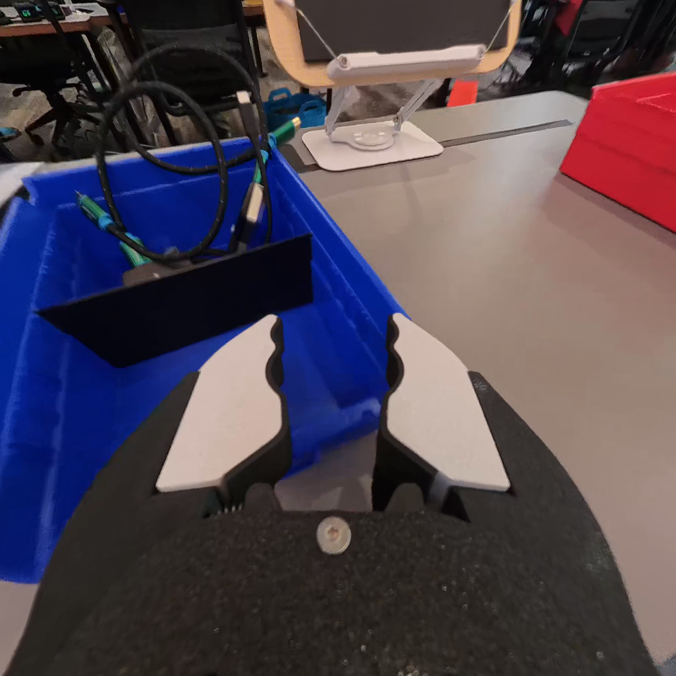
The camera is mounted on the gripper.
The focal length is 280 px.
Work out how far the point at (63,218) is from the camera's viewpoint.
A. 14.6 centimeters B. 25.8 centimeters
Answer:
B.
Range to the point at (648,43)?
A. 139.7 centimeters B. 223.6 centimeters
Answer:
B.
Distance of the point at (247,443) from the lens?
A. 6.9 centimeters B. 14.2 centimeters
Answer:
A.
